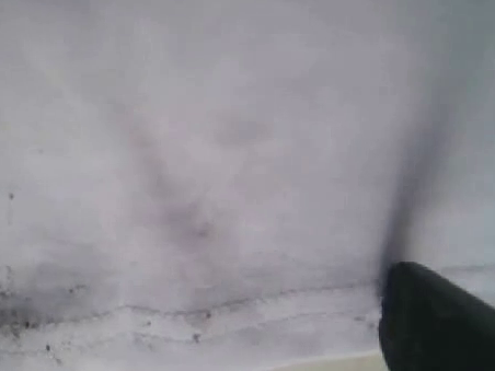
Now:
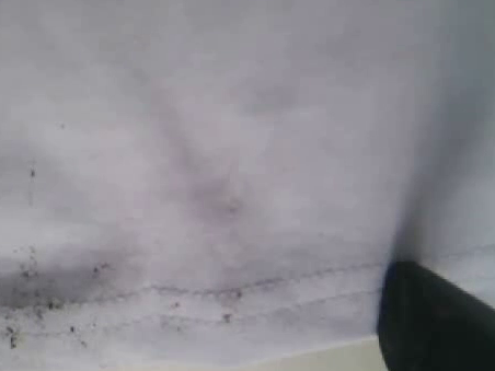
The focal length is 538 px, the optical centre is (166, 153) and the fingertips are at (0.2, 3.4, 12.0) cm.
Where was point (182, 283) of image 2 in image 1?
[154, 304]
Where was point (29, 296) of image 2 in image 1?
[6, 314]
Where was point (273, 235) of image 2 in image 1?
[243, 258]
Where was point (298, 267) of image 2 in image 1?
[264, 288]
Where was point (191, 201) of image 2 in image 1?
[163, 226]
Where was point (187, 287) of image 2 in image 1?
[158, 307]
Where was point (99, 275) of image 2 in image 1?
[74, 295]
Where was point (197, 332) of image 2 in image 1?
[168, 350]
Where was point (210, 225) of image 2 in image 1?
[182, 248]
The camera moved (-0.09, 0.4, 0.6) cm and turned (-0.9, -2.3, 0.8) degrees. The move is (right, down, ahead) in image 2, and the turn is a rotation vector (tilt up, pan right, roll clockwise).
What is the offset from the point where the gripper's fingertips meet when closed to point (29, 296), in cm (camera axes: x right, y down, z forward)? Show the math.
In image 1: (6, 314)
Lens distortion: small
Without the rotation = (6, 314) rotated by (0.9, 2.3, -0.8) degrees = (32, 305)
Disparity in y = 305 - 296 = 9 px, too small to triangulate
Depth ≈ 12.3 cm
Right of the camera = (x - centre x) * depth / focal length = (29 - 166) * 12.3 / 538 = -3.1 cm
Down from the camera = (y - centre y) * depth / focal length = (296 - 153) * 12.3 / 538 = 3.3 cm
Offset = (right, down, depth) - fingertips = (-3.1, 3.3, 12.3) - (0.2, 3.4, 12.0) = (-3.3, -0.1, 0.3) cm
Between the fingers? maybe
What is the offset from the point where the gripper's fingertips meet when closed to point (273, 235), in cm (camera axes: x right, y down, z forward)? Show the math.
In image 1: (243, 258)
Lens distortion: small
Without the rotation = (243, 258) rotated by (0.9, 2.3, -0.8) degrees = (266, 249)
Disparity in y = 249 - 235 = 14 px
Pixels from centre = 249 - 153 = 96 px
Depth = (focal length * move down - pixels from centre * move ahead) / disparity = (538 * 0.4 - 96 * 0.6) / 14 = (215.2 - 57.6) / 14 = 157.6 / 14 = 11.3 cm
Right of the camera = (x - centre x) * depth / focal length = (273 - 166) * 11.3 / 538 = 2.2 cm
Down from the camera = (y - centre y) * depth / focal length = (235 - 153) * 11.3 / 538 = 1.7 cm
Offset = (right, down, depth) - fingertips = (2.2, 1.7, 11.3) - (0.2, 3.4, 12.0) = (2.0, -1.7, -0.7) cm
Between the fingers? no
